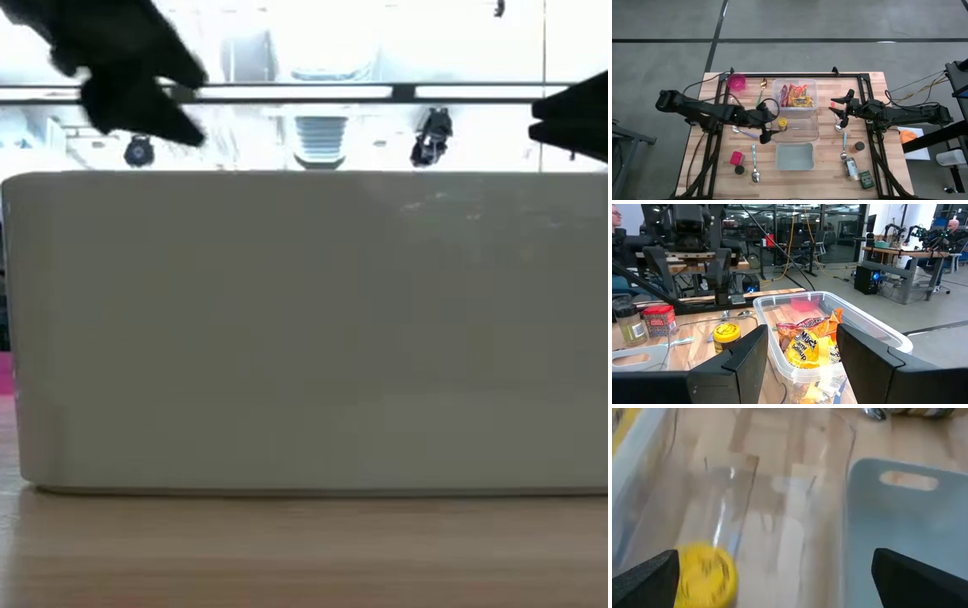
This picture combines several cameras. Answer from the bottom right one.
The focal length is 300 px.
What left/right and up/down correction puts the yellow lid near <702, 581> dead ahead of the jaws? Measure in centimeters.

left: 4.1 centimetres, down: 5.1 centimetres

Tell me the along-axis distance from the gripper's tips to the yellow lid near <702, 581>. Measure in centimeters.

about 6.3 centimetres

